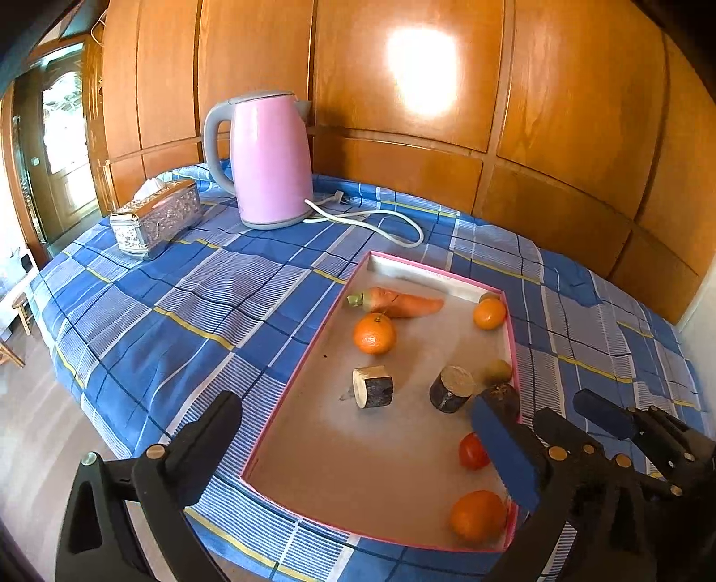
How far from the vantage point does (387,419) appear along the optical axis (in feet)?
0.69

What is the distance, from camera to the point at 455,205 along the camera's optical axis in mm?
511

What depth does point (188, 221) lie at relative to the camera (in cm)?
44.7

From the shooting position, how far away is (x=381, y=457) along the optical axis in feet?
0.61

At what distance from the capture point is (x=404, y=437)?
0.20 meters

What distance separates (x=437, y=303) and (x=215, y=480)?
11.14 inches

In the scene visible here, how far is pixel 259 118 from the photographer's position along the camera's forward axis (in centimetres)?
32.6

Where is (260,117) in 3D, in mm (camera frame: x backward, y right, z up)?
(-324, -144, 294)

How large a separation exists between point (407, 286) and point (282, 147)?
291 millimetres

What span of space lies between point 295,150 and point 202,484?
1.481 ft

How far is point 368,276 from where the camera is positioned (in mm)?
344

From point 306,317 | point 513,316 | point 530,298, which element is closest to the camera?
point 306,317

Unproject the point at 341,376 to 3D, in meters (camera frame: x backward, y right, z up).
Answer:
(-0.237, -0.012, -0.057)

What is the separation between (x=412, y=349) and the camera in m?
0.27

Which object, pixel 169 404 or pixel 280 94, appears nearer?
pixel 169 404

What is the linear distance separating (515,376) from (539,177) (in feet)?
1.40

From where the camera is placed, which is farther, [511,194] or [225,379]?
[511,194]
